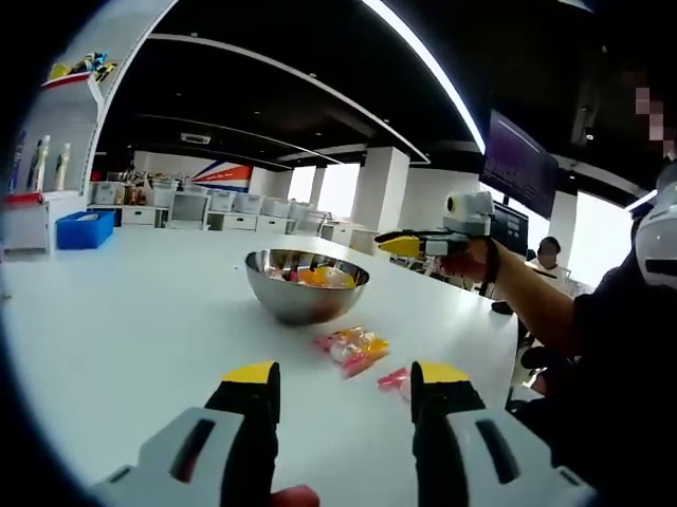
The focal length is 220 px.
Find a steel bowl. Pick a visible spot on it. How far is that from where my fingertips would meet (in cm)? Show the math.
Where the fingertips would meet: at (341, 343), depth ≈ 12.4 cm
Steel bowl: at (299, 305), depth ≈ 27.2 cm
Ahead = object depth - fingertip depth = 27.2 - 12.4 = 14.8 cm
Right of the fingertips ≈ -5.5 cm
Down from the fingertips ≈ 1.0 cm
Total distance = √(ahead² + right² + down²) = √(14.8² + (-5.5)² + 1.0²) = 15.8 cm
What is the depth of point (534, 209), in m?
0.80
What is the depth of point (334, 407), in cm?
18.4
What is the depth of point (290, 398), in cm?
18.2
